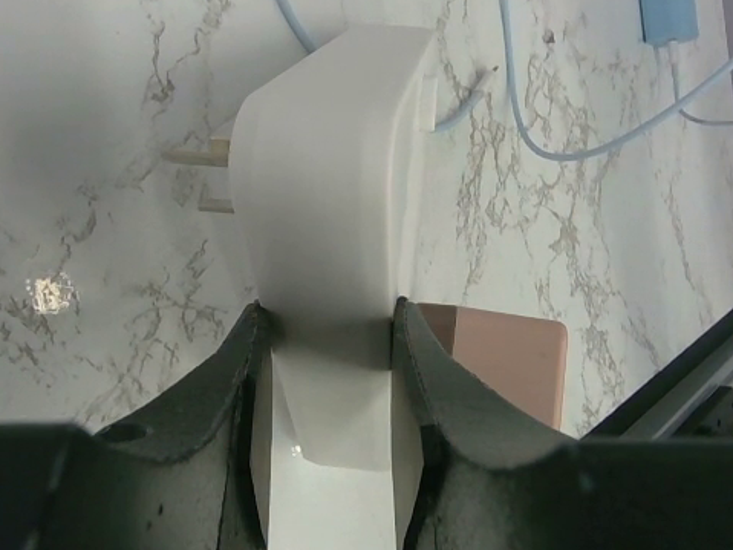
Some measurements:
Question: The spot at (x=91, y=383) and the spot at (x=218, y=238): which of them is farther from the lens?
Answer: The spot at (x=218, y=238)

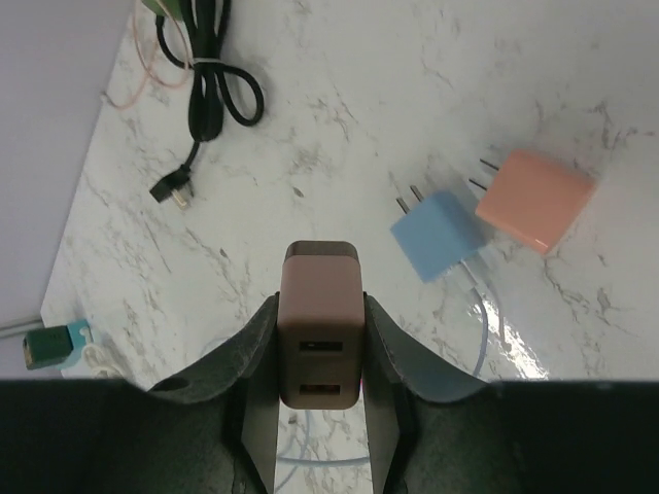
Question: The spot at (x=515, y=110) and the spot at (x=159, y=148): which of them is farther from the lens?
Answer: The spot at (x=159, y=148)

